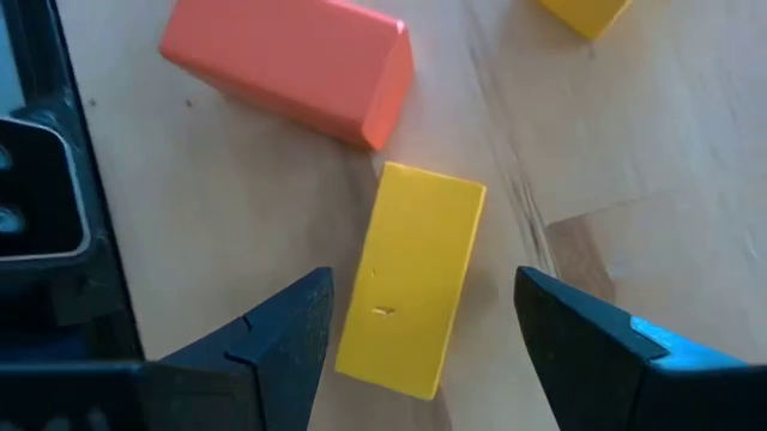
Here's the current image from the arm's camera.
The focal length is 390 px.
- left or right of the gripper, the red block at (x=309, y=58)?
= left
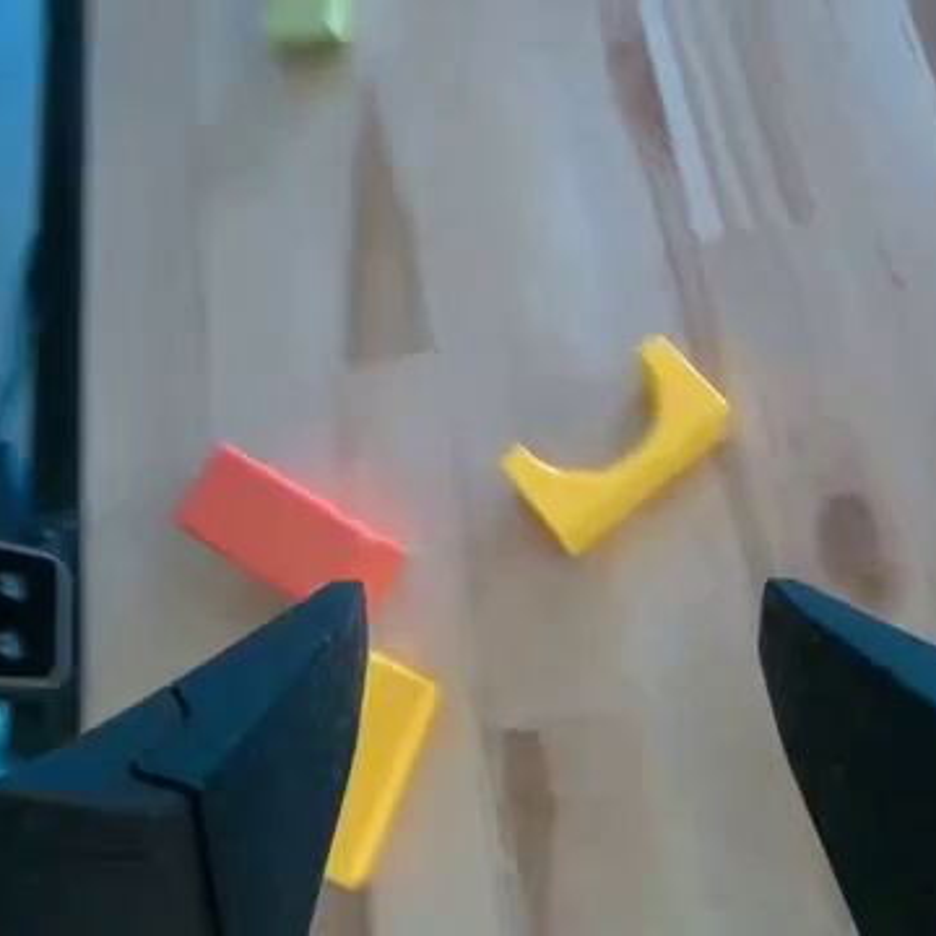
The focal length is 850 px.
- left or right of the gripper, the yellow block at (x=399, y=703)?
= left
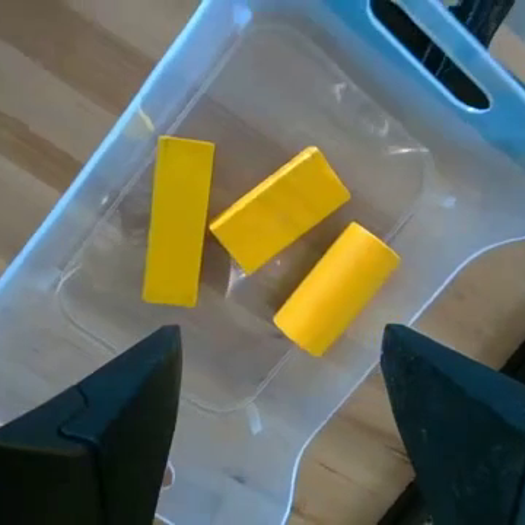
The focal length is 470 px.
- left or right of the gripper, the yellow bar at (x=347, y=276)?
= right
